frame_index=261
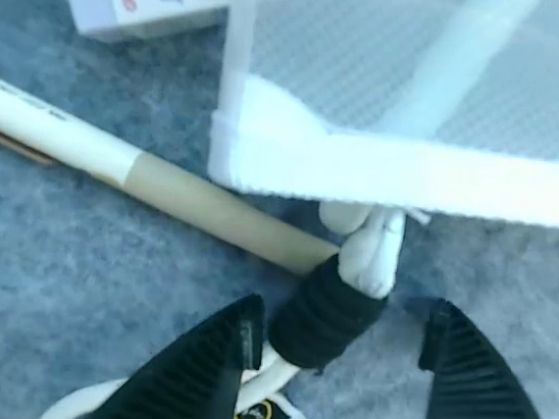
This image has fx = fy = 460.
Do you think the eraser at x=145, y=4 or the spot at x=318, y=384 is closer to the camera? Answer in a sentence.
The eraser at x=145, y=4 is nearer.
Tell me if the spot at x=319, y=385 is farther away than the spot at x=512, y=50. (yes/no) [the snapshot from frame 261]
Yes
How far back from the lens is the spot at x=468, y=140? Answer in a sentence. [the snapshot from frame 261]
The camera is 10.7 cm from the spot at x=468, y=140.
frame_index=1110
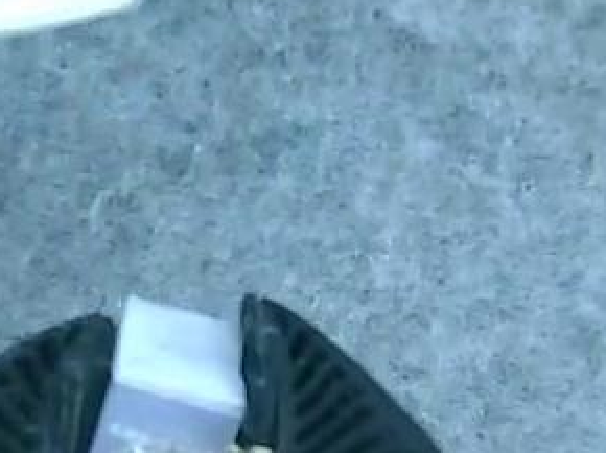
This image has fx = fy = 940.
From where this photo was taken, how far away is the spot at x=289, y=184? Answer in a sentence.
That's 21.7 cm.
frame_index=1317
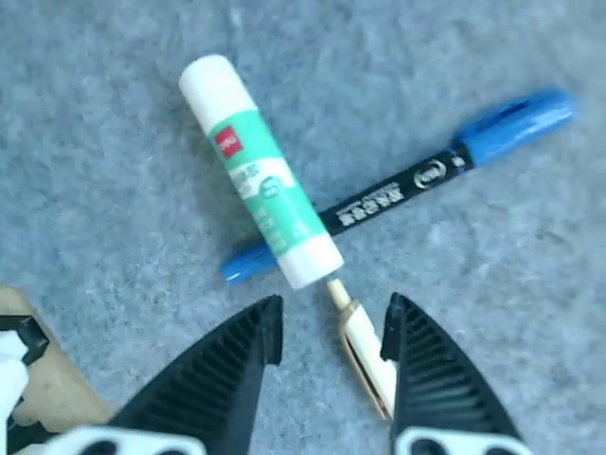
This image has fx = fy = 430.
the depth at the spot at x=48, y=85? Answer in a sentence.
It's roughly 15.9 cm from the lens.
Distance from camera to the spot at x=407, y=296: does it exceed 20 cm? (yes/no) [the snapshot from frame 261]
No
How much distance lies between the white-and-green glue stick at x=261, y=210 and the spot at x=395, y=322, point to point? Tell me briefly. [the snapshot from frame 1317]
Roughly 5.5 cm in a straight line.
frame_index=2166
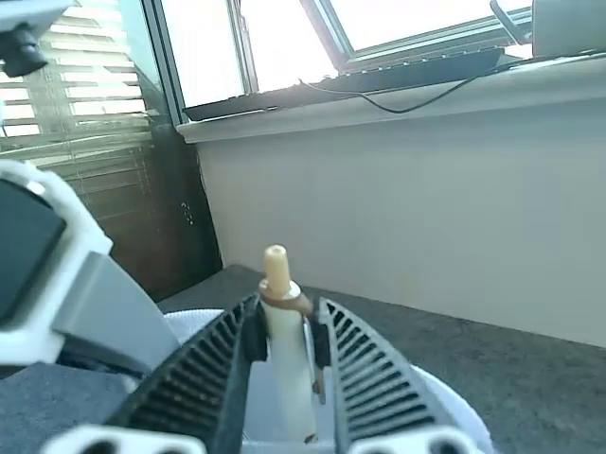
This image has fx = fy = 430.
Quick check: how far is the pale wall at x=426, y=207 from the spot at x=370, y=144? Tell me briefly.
roughly 10.2 cm
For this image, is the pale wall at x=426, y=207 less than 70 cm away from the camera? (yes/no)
Yes
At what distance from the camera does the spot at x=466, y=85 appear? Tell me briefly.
38.8 cm, roughly.
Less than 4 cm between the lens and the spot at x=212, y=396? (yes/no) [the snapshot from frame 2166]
No
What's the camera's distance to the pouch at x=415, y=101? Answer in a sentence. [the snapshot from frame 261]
It's 10.6 cm away.
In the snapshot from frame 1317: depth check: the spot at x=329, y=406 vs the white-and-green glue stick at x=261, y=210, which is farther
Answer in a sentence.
My answer is the spot at x=329, y=406.
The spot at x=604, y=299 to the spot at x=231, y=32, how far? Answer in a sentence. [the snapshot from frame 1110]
My estimate is 10.3 cm.
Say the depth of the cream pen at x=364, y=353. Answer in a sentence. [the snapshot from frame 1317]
Its depth is about 15.7 cm.
